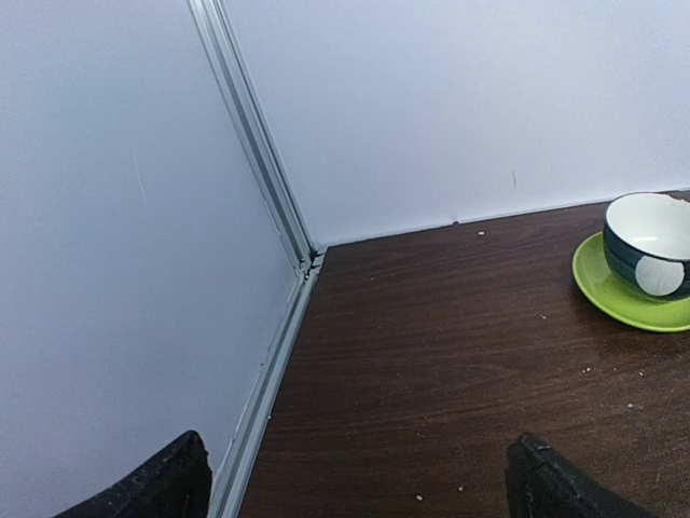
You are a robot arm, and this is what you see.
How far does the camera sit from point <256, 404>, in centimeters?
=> I'd say 31.8 cm.
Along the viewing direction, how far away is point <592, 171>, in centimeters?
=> I'd estimate 40.9 cm.
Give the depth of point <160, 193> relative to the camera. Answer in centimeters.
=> I'd say 27.7 cm.
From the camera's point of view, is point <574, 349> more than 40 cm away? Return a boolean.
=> false
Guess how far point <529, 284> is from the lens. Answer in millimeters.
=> About 323 mm from the camera.
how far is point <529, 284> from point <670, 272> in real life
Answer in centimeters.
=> Around 14.1 cm, point to point.
